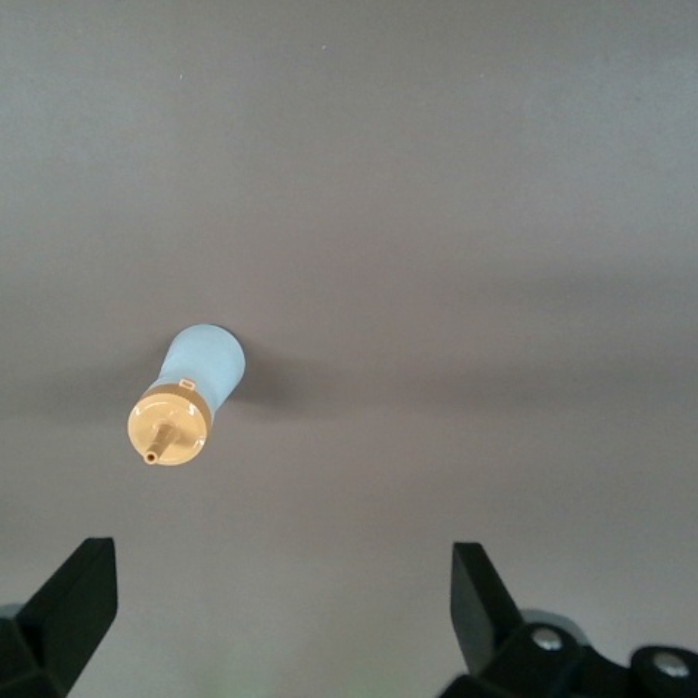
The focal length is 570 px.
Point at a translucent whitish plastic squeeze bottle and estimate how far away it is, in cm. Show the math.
Position in the image: (201, 368)
Opposite edges: (157, 379), (214, 413)
Apparent size = sqrt((214 - 157)^2 + (413 - 379)^2) = 66 px
Physical size ≈ 4.7 cm
Distance = focal length * physical size / apparent size = 570 * 4.7 / 66 = 40.6 cm
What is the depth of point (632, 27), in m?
0.456
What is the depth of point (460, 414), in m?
0.551
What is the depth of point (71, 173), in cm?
48.7
